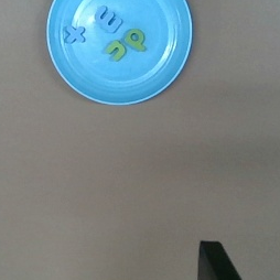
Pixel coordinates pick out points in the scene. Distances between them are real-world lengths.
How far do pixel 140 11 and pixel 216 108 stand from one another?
0.587 feet

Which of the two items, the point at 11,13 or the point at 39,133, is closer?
the point at 11,13

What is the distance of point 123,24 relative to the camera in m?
0.59

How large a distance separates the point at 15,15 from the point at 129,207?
0.33 m

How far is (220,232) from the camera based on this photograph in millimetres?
683

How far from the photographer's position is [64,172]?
0.65 m

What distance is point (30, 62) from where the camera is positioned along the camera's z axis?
1.975ft

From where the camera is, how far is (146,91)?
60.3 centimetres

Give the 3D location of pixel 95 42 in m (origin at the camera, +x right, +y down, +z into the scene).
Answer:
(-0.064, -0.139, 0.595)

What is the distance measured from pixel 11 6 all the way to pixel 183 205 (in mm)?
390

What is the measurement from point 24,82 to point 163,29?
0.21m

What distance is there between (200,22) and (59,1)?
0.20 metres

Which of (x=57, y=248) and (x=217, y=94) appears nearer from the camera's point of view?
(x=217, y=94)

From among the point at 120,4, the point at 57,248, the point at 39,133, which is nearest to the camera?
the point at 120,4

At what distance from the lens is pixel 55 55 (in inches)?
22.89

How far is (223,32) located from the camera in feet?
2.00

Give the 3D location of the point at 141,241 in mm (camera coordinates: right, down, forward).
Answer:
(1, 156, 679)

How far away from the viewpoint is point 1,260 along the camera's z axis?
674mm

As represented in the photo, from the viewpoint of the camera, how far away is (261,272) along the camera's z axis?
70.3cm

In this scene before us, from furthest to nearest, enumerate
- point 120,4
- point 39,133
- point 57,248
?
1. point 57,248
2. point 39,133
3. point 120,4

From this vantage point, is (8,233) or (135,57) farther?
(8,233)

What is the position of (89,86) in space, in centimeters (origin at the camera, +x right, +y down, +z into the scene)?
(-7.2, -7.6, 60.1)

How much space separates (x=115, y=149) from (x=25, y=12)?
9.36 inches
